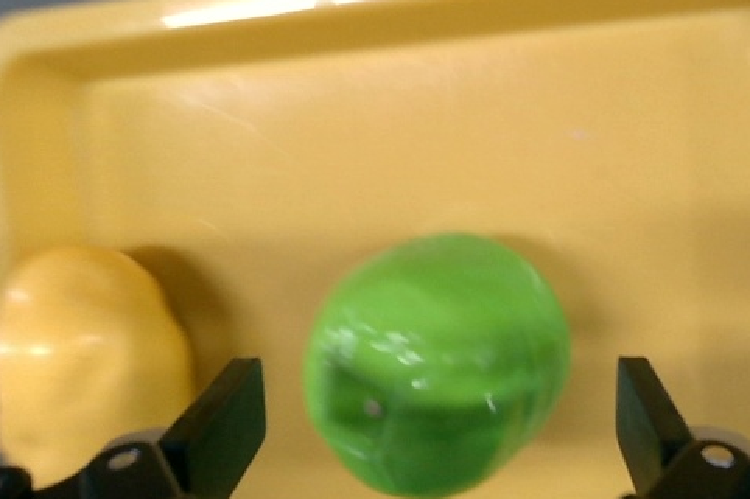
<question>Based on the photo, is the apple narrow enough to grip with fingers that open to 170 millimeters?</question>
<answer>Yes.</answer>
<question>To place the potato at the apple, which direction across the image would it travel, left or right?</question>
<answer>Right.</answer>
